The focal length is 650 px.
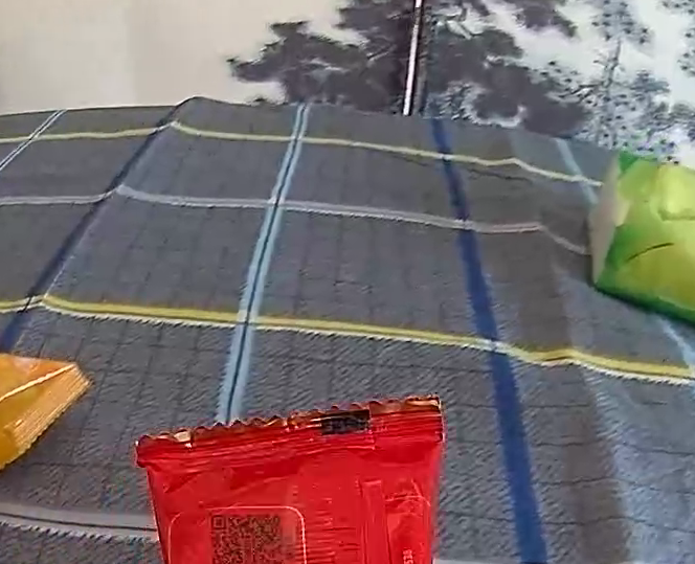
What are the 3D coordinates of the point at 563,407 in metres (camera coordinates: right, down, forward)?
(0.086, 0.047, 0.243)

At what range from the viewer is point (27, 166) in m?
0.41

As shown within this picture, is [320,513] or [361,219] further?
[361,219]

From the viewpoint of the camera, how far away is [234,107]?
50.6 cm

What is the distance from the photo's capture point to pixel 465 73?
0.63 meters

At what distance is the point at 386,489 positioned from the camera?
0.369ft

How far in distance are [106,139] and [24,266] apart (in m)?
0.17

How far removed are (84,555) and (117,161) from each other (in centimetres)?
30.0

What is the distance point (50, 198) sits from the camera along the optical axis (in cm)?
36.5

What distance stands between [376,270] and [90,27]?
48.7 centimetres

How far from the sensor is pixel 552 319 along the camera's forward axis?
0.29 meters

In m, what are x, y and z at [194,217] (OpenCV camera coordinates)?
(-0.083, -0.038, 0.348)

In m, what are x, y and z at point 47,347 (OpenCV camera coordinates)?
(-0.125, 0.023, 0.248)

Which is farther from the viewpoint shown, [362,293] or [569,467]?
[362,293]

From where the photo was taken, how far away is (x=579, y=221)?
1.273 ft

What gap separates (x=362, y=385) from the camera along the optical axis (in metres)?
0.25

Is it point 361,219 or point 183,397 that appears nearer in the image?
point 183,397

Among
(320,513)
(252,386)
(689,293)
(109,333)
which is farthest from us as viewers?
(689,293)

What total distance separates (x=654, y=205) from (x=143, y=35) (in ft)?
1.72

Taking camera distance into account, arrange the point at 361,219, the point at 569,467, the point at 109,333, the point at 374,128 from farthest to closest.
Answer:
1. the point at 374,128
2. the point at 361,219
3. the point at 109,333
4. the point at 569,467

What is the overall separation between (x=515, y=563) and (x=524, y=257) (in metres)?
0.19

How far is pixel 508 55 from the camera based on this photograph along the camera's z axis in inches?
24.55
